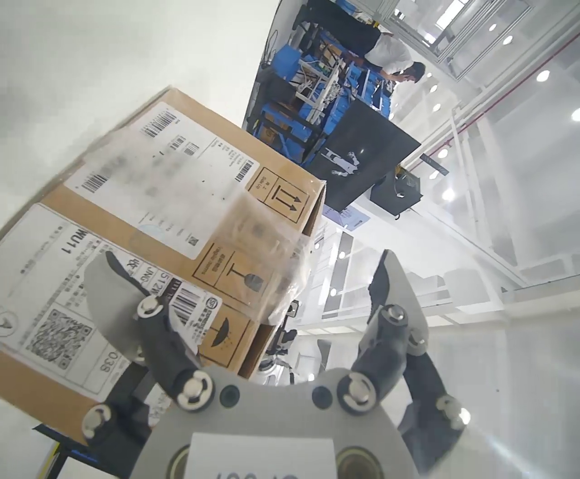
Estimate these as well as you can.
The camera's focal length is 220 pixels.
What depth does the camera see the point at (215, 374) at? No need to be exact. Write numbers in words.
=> Sixty-three millimetres
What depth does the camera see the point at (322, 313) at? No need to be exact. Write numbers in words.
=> Six thousand one hundred thirty-five millimetres
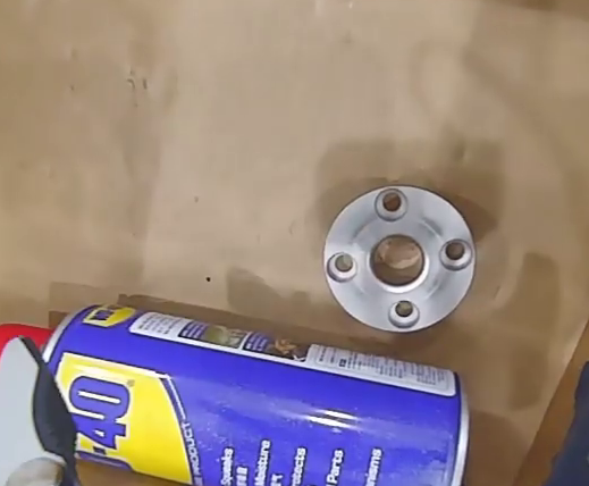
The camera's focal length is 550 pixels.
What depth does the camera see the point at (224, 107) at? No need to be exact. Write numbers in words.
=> Two hundred twenty-seven millimetres
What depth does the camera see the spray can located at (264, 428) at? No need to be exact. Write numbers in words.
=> One hundred eighty-four millimetres
